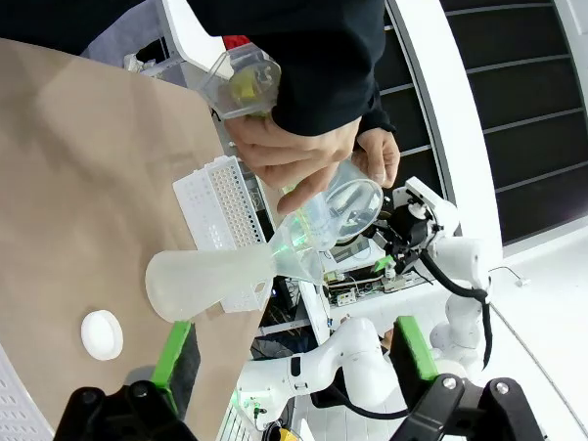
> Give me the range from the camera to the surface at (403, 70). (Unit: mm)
about 3780 millimetres
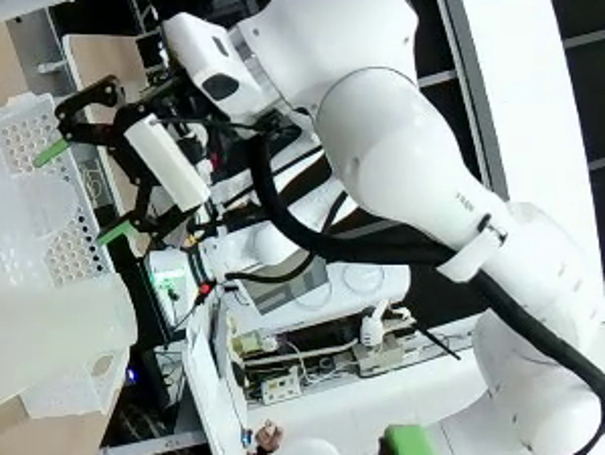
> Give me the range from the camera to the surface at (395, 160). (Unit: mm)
about 539 millimetres
